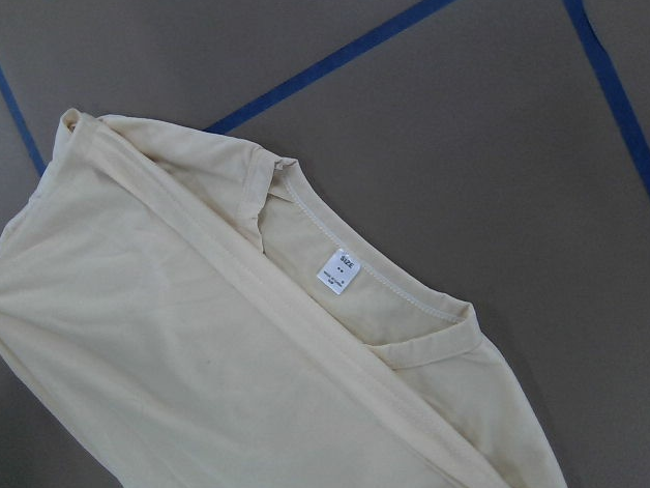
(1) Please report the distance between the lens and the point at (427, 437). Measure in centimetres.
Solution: Roughly 30.8 centimetres.
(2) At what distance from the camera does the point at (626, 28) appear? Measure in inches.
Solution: Roughly 10.3 inches.
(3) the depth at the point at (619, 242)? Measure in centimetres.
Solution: Roughly 27.7 centimetres.
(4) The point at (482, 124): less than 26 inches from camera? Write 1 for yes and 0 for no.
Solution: 1
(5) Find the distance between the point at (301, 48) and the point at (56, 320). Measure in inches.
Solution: Roughly 11.2 inches.
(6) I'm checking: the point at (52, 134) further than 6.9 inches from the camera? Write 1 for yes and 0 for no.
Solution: 1
